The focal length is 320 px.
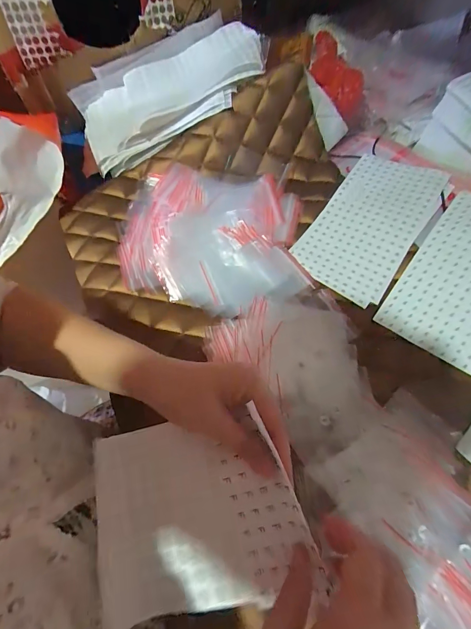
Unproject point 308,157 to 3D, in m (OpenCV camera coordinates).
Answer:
(0.118, -0.252, 0.513)

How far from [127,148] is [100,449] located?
0.453m

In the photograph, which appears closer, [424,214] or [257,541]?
[257,541]

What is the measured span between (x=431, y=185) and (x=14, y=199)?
57.7 centimetres

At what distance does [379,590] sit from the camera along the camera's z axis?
6.18 inches

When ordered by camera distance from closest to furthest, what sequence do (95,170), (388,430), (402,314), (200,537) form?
(200,537) → (388,430) → (402,314) → (95,170)

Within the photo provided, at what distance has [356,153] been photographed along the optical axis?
0.516 metres

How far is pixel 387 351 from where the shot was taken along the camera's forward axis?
36.3 centimetres

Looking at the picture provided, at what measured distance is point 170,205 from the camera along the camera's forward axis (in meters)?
0.450

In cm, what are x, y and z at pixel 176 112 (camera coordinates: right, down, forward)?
(-9.1, -31.1, 49.2)

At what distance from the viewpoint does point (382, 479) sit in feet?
0.960

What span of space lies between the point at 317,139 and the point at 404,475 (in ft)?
1.589

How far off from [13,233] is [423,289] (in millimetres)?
540

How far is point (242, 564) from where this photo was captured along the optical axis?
8.48 inches

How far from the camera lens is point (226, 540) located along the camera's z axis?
0.724 ft

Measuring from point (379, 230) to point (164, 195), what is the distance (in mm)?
306

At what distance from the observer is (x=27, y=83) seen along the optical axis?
1.827 feet

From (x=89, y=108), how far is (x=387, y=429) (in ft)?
2.246

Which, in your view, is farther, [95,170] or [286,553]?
[95,170]

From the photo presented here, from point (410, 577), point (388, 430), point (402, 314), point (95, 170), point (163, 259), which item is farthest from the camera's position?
point (95, 170)

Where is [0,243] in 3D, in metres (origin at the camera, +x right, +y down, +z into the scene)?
(-0.318, -0.096, 0.432)

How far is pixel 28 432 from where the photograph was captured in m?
0.227

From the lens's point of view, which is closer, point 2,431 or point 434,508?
point 2,431
